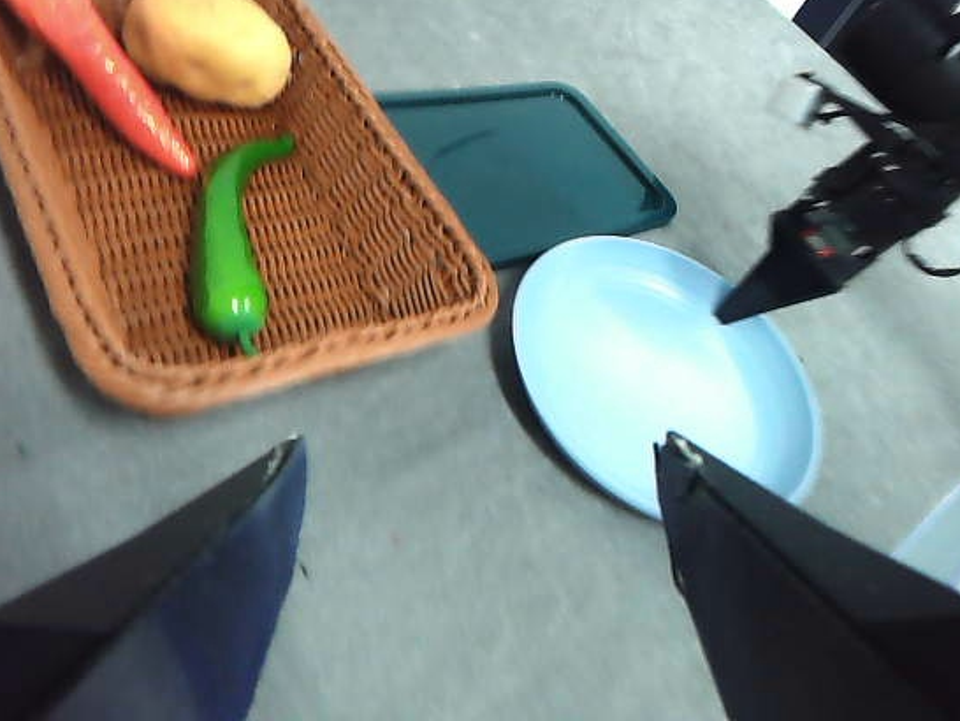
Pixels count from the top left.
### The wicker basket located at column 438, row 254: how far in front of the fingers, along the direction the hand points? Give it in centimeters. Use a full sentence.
Along where the gripper points, the separation between its tips and the wicker basket is 29.3 centimeters.

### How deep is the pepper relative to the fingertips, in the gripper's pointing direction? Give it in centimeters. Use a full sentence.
Along where the gripper points, the separation between its tips and the pepper is 25.7 centimeters.

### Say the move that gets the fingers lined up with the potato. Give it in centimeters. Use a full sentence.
To face the potato head-on, the hand should translate 15.1 centimeters to the left and 5.1 centimeters up.

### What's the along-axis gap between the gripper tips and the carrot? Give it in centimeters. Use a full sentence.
The remaining forward travel before the fingers are even with the carrot is 32.2 centimeters.

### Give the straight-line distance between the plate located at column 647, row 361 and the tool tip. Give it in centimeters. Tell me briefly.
Measured from the fingertips, the plate is 39.9 centimeters away.

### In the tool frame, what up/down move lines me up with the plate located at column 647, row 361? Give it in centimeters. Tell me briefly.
It's 14.4 centimeters down in the gripper's frame.

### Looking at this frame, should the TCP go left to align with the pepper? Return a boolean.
true

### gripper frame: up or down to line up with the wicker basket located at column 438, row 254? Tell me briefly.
You'd move down.

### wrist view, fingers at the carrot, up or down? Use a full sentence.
In the camera picture, the jaws need to travel toward the carrot by going up.

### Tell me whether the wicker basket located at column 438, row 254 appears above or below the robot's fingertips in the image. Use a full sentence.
The wicker basket located at column 438, row 254 appears above the robot's fingertips in the image.

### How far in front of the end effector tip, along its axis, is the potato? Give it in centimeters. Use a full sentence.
The along-axis distance from the fingertips to the potato works out to 35.4 centimeters.

